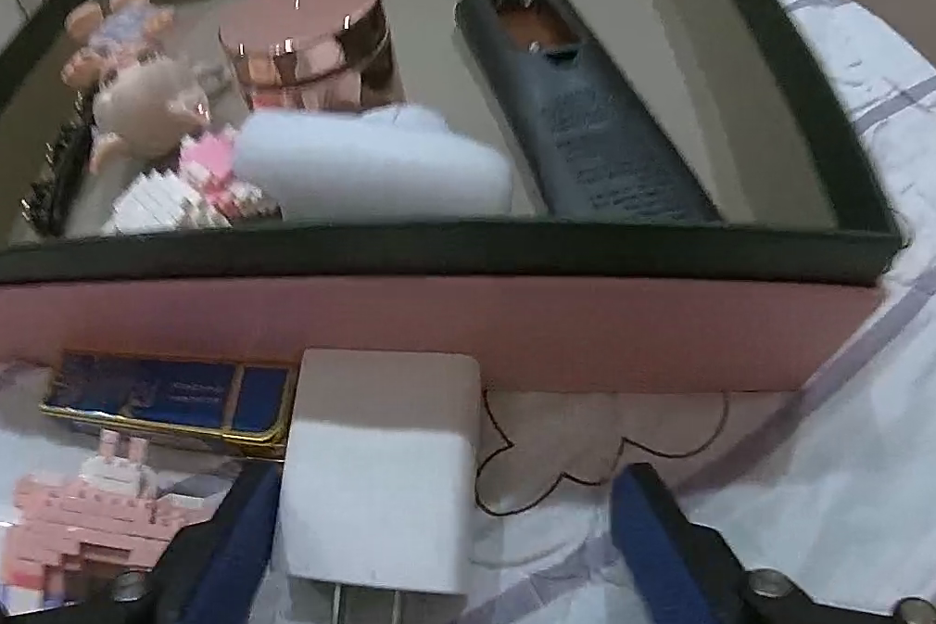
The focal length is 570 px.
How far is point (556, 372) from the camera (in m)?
0.12
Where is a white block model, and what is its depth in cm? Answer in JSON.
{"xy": [170, 210], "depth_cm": 13.5}
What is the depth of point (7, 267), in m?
0.11
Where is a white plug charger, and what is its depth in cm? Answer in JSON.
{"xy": [378, 480], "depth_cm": 10.9}
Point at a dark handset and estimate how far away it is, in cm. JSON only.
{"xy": [586, 108], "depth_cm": 15.4}
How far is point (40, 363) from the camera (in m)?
0.15
